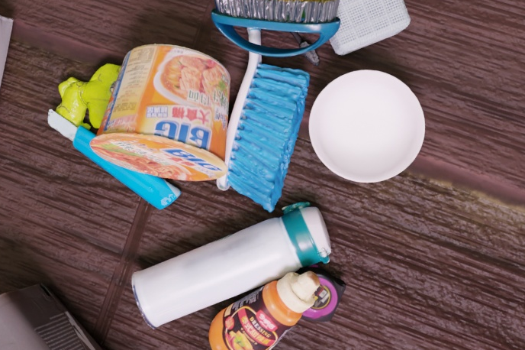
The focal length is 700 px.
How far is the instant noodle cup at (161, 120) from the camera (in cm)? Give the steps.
Edges: (90, 142), (225, 142)
Actual size across the line of sight ≈ 14.8 cm
Apparent size = 225 − 90 = 135 px
Distance = focal length × actual size ÷ apparent size = 700 × 14.8 ÷ 135 = 76.7 cm
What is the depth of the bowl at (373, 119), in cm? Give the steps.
Edges: (308, 126), (425, 126)
Actual size across the line of sight ≈ 12.8 cm
Apparent size = 425 − 308 = 117 px
Distance = focal length × actual size ÷ apparent size = 700 × 12.8 ÷ 117 = 76.6 cm
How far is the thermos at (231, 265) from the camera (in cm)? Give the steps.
Edges: (134, 299), (326, 225)
Actual size across the line of sight ≈ 23.1 cm
Apparent size = √((326 − 134)² + (299 − 225)²) = 206 px
Distance = focal length × actual size ÷ apparent size = 700 × 23.1 ÷ 206 = 78.5 cm
